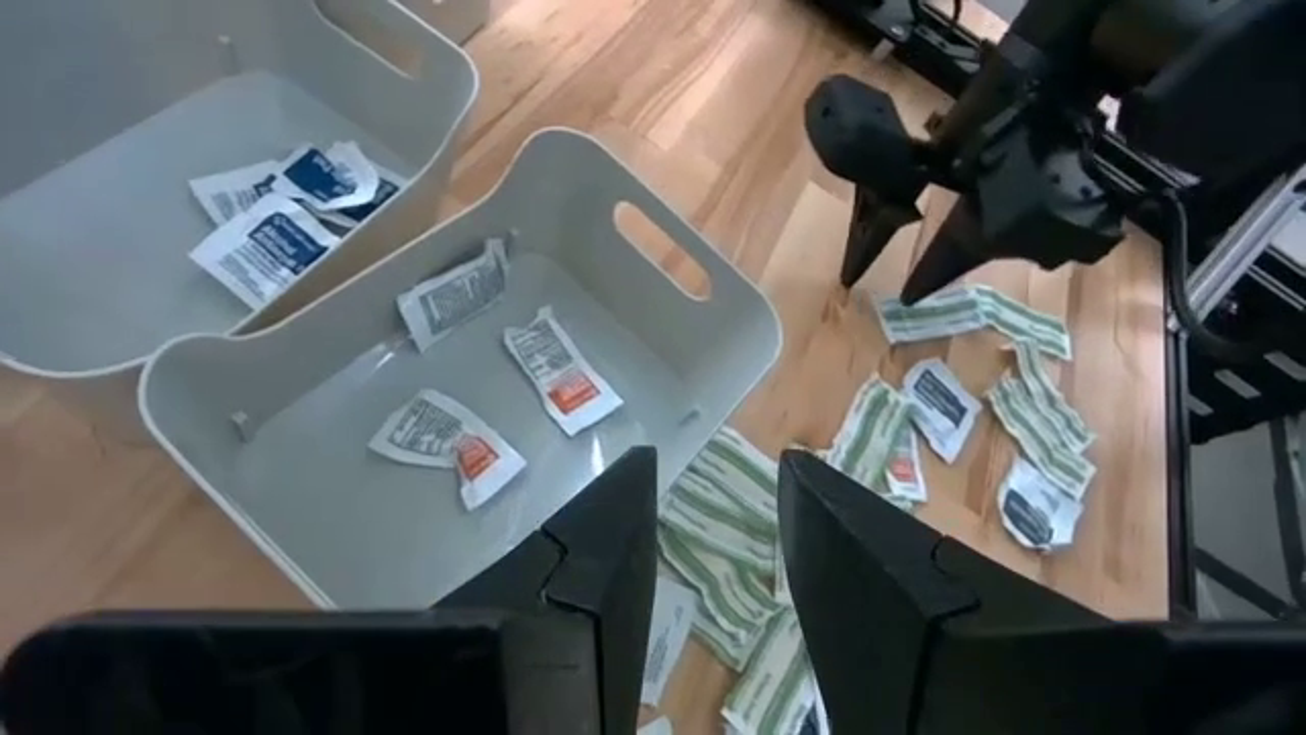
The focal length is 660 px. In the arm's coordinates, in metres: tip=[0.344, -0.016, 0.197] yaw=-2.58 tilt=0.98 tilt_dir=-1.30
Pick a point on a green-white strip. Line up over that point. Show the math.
Green-white strip: pixel (768, 703)
Going straight down, the gripper lands at: (495, 663)
Error right in the picture ~ 0.117 m
Error up in the picture ~ -0.010 m
Picture right, in the arm's axes = (cos(yaw), sin(yaw)) = (cos(-2.58), sin(-2.58)) = (-0.846, -0.533)
Picture up, in the arm's axes = (-sin(yaw), cos(yaw)) = (0.533, -0.846)
Move = error right * picture right + error up * picture up = 0.117 * (-0.846, -0.533) + (-0.010) * (0.533, -0.846) = (-0.104, -0.054) m
Goal = tip + move = (0.344, -0.016) + (-0.104, -0.054) = (0.240, -0.070) m
Length of the move = sqrt((-0.104)**2 + (-0.054)**2) = 0.117 m
Already lined up (within 0.02 m)? 0.117 >= 0.02, so no
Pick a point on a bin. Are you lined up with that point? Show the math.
Bin: pixel (270, 401)
Going straight down, the gripper lands at: (495, 663)
Error right in the picture ~ -0.102 m
Error up in the picture ~ 0.084 m
Picture right, in the arm's axes = (cos(yaw), sin(yaw)) = (cos(-2.58), sin(-2.58)) = (-0.846, -0.533)
Picture up, in the arm's axes = (-sin(yaw), cos(yaw)) = (0.533, -0.846)
Move = error right * picture right + error up * picture up = -0.102 * (-0.846, -0.533) + 0.084 * (0.533, -0.846) = (0.131, -0.017) m
Goal = tip + move = (0.344, -0.016) + (0.131, -0.017) = (0.475, -0.033) m
Length of the move = sqrt(0.131**2 + (-0.017)**2) = 0.132 m
Lined up (within 0.02 m)? 0.132 >= 0.02, so no
